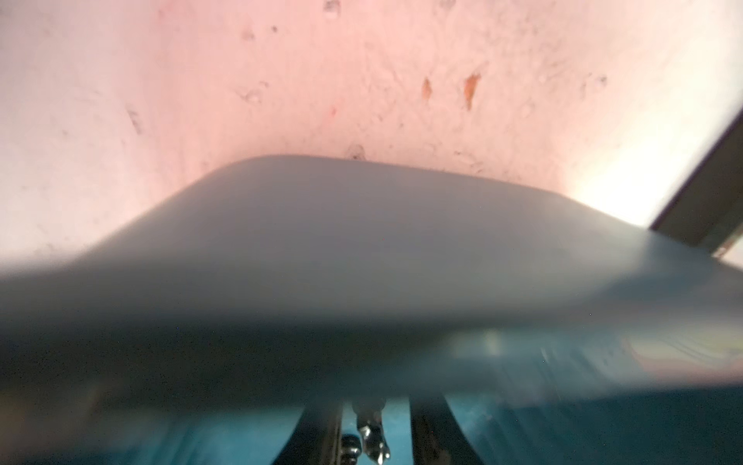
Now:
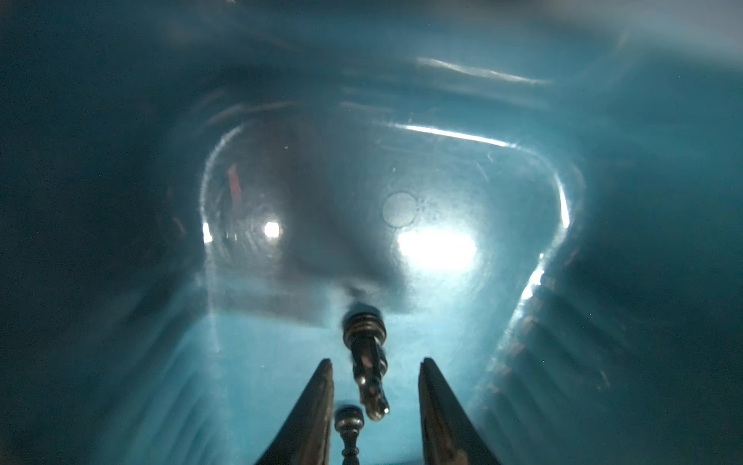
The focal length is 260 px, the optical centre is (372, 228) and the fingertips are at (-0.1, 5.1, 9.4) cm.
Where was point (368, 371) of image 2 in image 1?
[371, 421]
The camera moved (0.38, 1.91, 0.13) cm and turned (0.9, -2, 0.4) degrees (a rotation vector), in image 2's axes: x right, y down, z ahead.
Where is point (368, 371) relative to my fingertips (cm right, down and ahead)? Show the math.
Match in image 1: (371, 421)
Lens distortion: small
Without the rotation = (371, 421) rotated by (-0.9, 2, -0.4) degrees = (381, 427)
Disparity in y = 427 - 371 = 56 px
Pixels from centre = 427 - 228 = 199 px
Depth = (focal length * move down - pixels from centre * move ahead) / disparity = (260 * 1.91 - 199 * 0.13) / 56 = (496.6 - 25.87) / 56 = 470.73 / 56 = 8.4 cm
Right of the camera: about -0.1 cm
Down from the camera: about 4.3 cm
From the fingertips = (right, down, depth) - fingertips = (-0.1, 4.3, 8.4) - (-0.1, 5.1, 9.4) = (0.0, -0.8, -1.0) cm
Between the fingers? maybe
